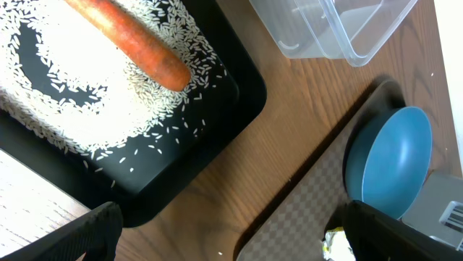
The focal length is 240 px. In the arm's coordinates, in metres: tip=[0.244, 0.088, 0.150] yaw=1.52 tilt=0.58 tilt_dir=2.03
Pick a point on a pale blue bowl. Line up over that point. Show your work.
Pale blue bowl: pixel (389, 154)
Where the gripper would land: (152, 138)
Gap right in the image ≈ 0.415 m
Gap up in the image ≈ -0.069 m
Image right, in the arm's axes = (cos(yaw), sin(yaw)) = (cos(1.52), sin(1.52)) = (0.051, 0.999)
Image up, in the arm's axes = (-sin(yaw), cos(yaw)) = (-0.999, 0.051)
Move = gap right × image right + gap up × image up = 0.415 × (0.051, 0.999) + (-0.069) × (-0.999, 0.051) = (0.090, 0.411) m
Goal = tip + move = (0.244, 0.088) + (0.090, 0.411) = (0.334, 0.499) m
Distance to move = √(0.090² + 0.411²) = 0.421 m
Lined up already (within 0.02 m)? 0.421 ≥ 0.02, so no
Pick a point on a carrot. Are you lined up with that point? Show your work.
Carrot: pixel (123, 29)
Where the gripper would land: (152, 138)
Gap right in the image ≈ -0.023 m
Gap up in the image ≈ 0.093 m
Image right, in the arm's axes = (cos(yaw), sin(yaw)) = (cos(1.52), sin(1.52)) = (0.051, 0.999)
Image up, in the arm's axes = (-sin(yaw), cos(yaw)) = (-0.999, 0.051)
Move = gap right × image right + gap up × image up = -0.023 × (0.051, 0.999) + 0.093 × (-0.999, 0.051) = (-0.094, -0.018) m
Goal = tip + move = (0.244, 0.088) + (-0.094, -0.018) = (0.150, 0.070) m
Distance to move = √((-0.094)² + (-0.018)²) = 0.096 m
Lined up (within 0.02 m)? 0.096 ≥ 0.02, so no
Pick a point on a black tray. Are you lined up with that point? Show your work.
Black tray: pixel (145, 189)
Where the gripper would land: (152, 138)
Gap right in the image ≈ -0.010 m
Gap up in the image ≈ -0.051 m
Image right, in the arm's axes = (cos(yaw), sin(yaw)) = (cos(1.52), sin(1.52)) = (0.051, 0.999)
Image up, in the arm's axes = (-sin(yaw), cos(yaw)) = (-0.999, 0.051)
Move = gap right × image right + gap up × image up = -0.010 × (0.051, 0.999) + (-0.051) × (-0.999, 0.051) = (0.050, -0.013) m
Goal = tip + move = (0.244, 0.088) + (0.050, -0.013) = (0.294, 0.075) m
Distance to move = √(0.050² + (-0.013)²) = 0.052 m
Lined up (within 0.02 m)? 0.052 ≥ 0.02, so no
